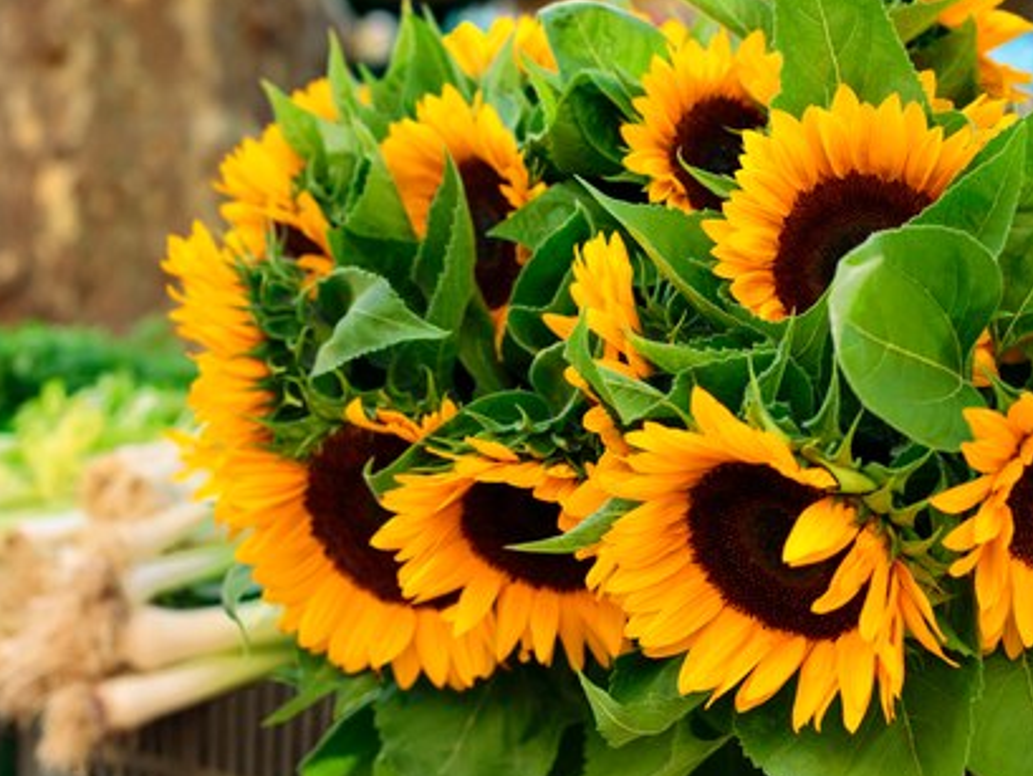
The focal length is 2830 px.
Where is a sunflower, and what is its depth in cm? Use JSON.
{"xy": [756, 569], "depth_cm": 125.4}
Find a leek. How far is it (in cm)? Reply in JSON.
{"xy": [142, 701], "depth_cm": 174.1}
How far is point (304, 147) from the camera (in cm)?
144.1
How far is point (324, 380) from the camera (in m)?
1.374
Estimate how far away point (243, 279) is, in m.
1.402
